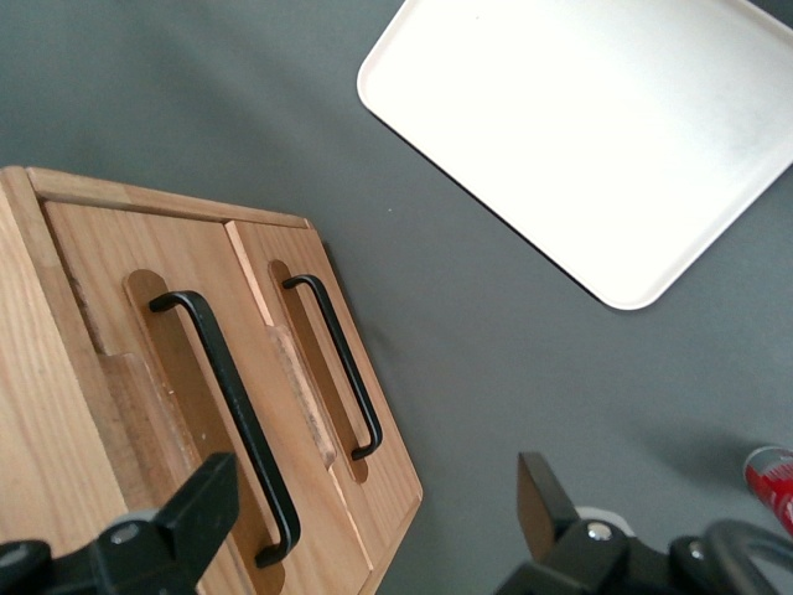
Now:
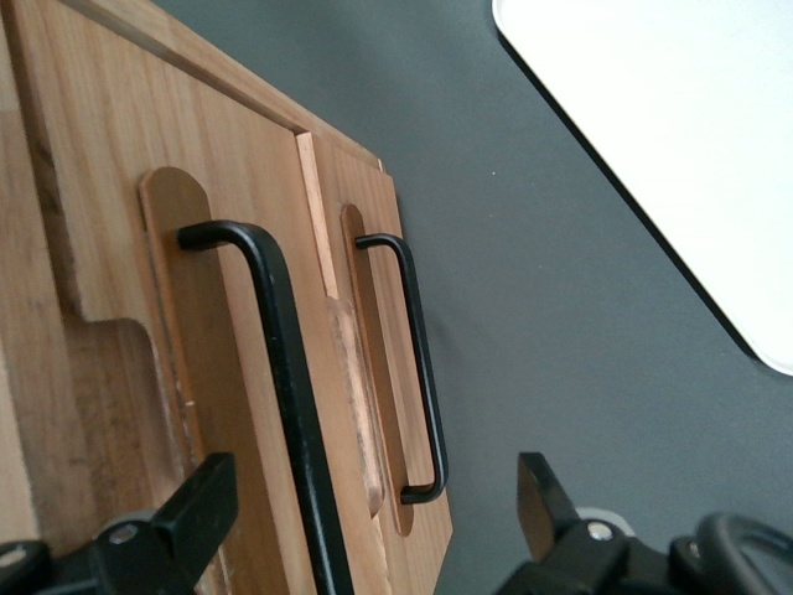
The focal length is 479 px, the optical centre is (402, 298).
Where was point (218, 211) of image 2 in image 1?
[173, 286]
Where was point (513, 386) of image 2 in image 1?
[441, 365]
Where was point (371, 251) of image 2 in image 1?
[297, 288]
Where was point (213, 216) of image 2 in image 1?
[170, 290]
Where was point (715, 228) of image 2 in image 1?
[552, 215]
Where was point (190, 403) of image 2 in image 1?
[171, 392]
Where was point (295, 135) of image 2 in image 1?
[223, 225]
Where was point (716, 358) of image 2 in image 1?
[579, 310]
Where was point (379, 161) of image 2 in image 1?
[305, 220]
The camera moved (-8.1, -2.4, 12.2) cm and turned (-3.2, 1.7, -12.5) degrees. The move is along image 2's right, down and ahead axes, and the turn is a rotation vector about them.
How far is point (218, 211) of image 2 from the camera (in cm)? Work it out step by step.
Same point in image 1: (173, 286)
Lens distortion: small
Corrected for the turn = (173, 286) rotated by (3.2, -1.7, 12.5) degrees = (165, 207)
Parallax in x = 165 − 218 = -53 px
Pixels from centre = 165 − 402 = -237 px
Depth = (focal length × move right − pixels from centre × move ahead) ÷ parallax = (479 × (-8.1) − (-237) × 12.2) ÷ (-53) = (-3879.9 − (-2891.4)) ÷ (-53) = -988.5 ÷ (-53) = 18.7 cm
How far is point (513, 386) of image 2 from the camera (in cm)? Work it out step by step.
Same point in image 1: (441, 365)
Lens distortion: small
Corrected for the turn = (441, 365) rotated by (3.2, -1.7, 12.5) degrees = (414, 343)
Parallax in x = 414 − 513 = -99 px
Pixels from centre = 414 − 402 = 12 px
Depth = (focal length × move right − pixels from centre × move ahead) ÷ parallax = (479 × (-8.1) − 12 × 12.2) ÷ (-99) = (-3879.9 − 146.4) ÷ (-99) = -4026.3 ÷ (-99) = 40.7 cm
